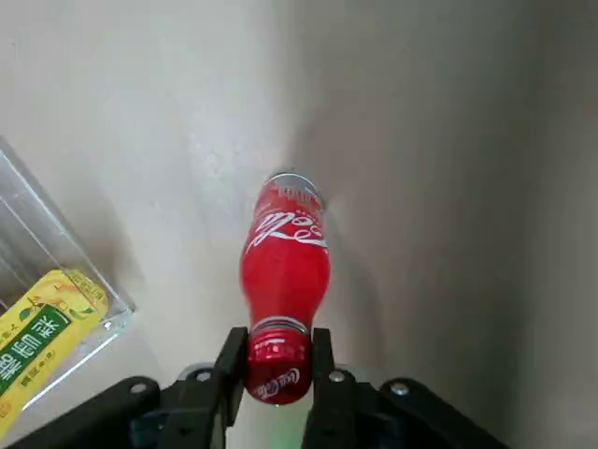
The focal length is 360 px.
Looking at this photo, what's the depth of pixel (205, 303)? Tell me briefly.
Roughly 351mm from the viewpoint.
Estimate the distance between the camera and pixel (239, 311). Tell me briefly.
354mm or so.
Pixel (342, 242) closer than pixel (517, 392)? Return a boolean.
True
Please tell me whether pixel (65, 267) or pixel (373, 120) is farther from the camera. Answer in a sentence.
My answer is pixel (65, 267).
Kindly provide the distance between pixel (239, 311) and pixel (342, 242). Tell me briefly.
Roughly 123mm in a straight line.
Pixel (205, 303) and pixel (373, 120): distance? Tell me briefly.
227mm
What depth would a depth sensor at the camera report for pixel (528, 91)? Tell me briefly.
About 261mm from the camera.
